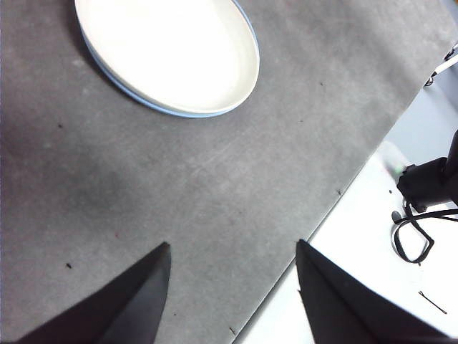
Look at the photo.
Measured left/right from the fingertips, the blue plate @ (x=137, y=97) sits 97 millimetres to the left.
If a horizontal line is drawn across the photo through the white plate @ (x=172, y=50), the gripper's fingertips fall below it.
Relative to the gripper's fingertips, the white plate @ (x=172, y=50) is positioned 71 millimetres to the left, 71 millimetres up and 289 millimetres forward.
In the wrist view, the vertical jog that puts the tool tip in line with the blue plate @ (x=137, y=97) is 27 millimetres up.
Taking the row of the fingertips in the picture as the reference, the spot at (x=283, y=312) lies below it.
